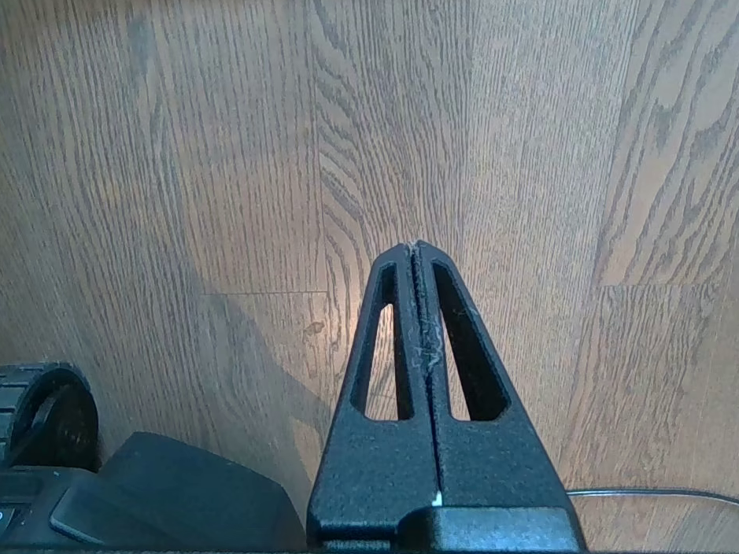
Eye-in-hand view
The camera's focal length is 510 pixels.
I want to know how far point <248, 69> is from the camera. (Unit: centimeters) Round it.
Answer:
41 centimeters
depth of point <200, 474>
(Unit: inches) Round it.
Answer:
19 inches
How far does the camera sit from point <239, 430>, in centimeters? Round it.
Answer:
55 centimeters
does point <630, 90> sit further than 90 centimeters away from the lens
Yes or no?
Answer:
no
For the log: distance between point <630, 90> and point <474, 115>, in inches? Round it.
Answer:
5 inches
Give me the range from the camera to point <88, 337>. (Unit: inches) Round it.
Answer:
20 inches
